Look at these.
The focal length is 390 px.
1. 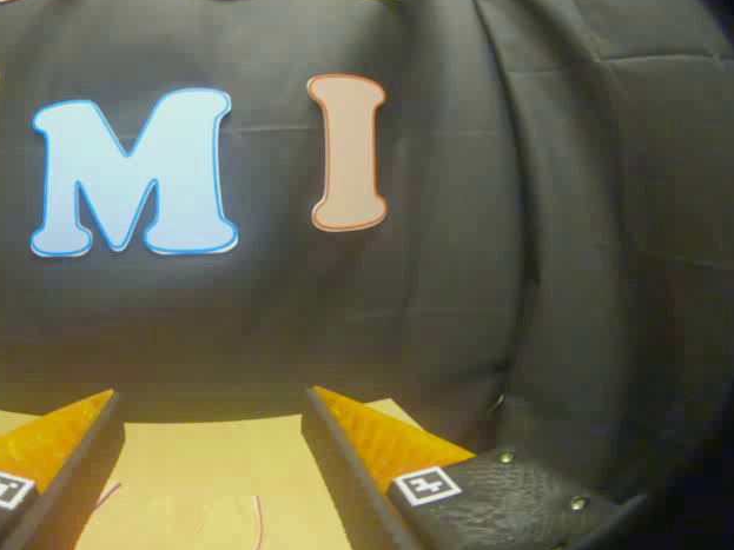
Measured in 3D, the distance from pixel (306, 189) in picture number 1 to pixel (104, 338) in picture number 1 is 19 inches.
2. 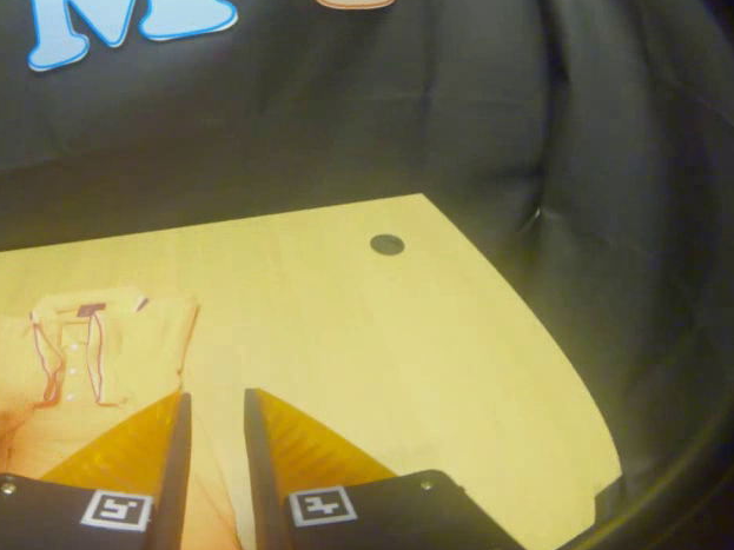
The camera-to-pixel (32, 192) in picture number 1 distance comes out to 18 inches.
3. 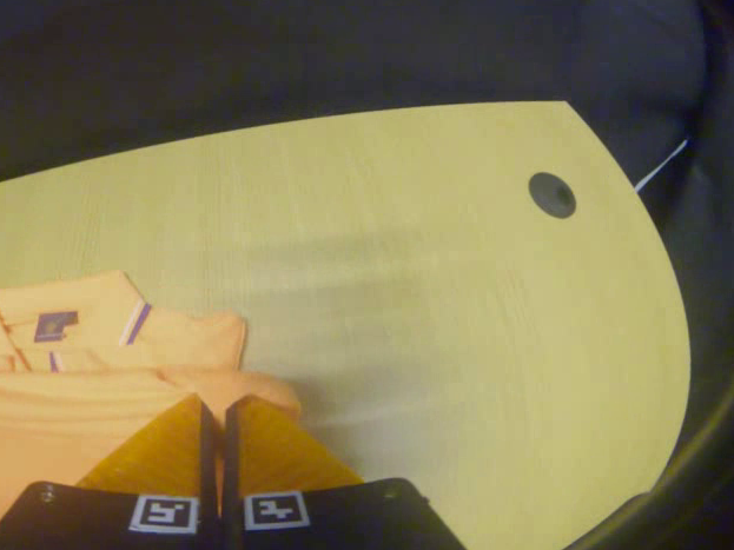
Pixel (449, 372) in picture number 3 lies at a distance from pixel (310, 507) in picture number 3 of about 9 inches.
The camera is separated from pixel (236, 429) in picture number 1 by 23 inches.
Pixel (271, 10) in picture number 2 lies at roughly 19 inches from the camera.
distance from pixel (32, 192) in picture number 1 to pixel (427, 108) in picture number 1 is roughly 32 inches
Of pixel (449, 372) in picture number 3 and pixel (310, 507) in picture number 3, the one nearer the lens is pixel (310, 507) in picture number 3.
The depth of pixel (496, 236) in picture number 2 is 33 inches.
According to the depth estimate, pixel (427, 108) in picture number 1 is 28 inches from the camera.
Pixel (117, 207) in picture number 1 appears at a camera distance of 21 inches.
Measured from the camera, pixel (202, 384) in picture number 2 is 15 inches away.
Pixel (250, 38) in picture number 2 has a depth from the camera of 19 inches.
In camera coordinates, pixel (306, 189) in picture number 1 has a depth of 26 inches.
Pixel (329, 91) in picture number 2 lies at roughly 23 inches from the camera.
